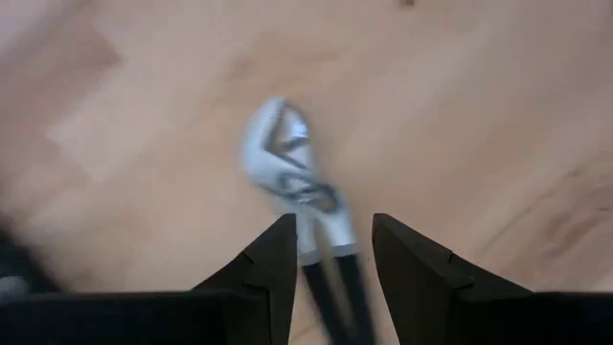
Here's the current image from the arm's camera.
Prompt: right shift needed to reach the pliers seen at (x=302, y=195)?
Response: No.

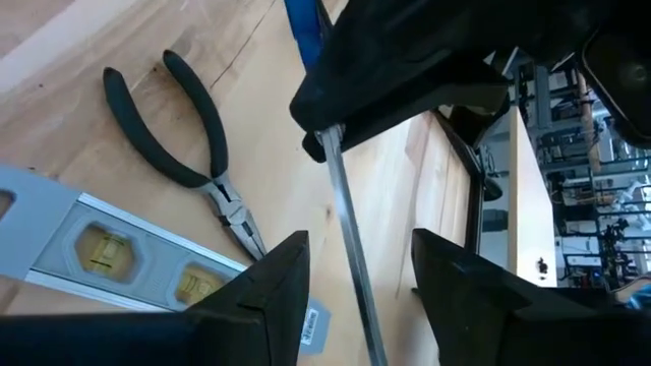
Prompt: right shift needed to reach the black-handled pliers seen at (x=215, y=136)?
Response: No.

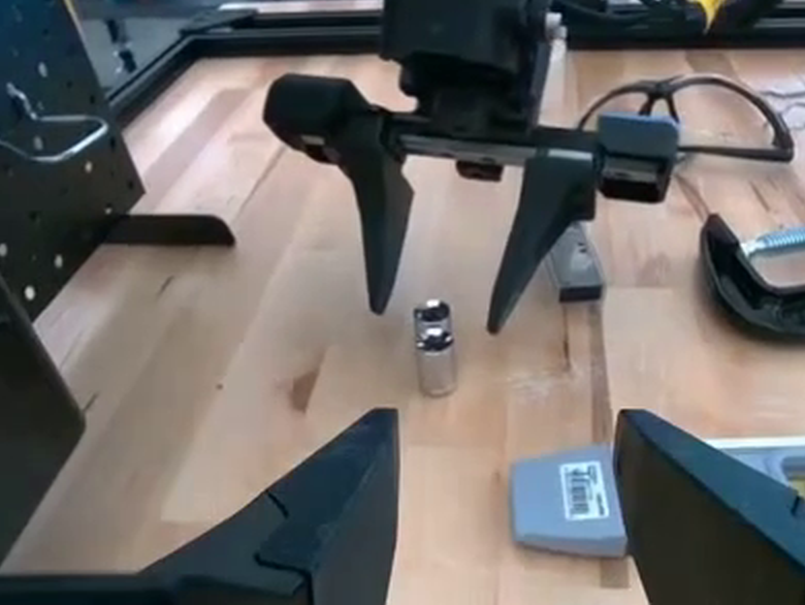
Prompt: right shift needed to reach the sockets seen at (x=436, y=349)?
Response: No.

